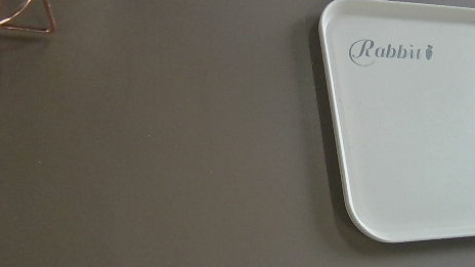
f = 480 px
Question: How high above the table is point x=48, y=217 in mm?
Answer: 0 mm

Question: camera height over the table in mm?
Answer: 336 mm

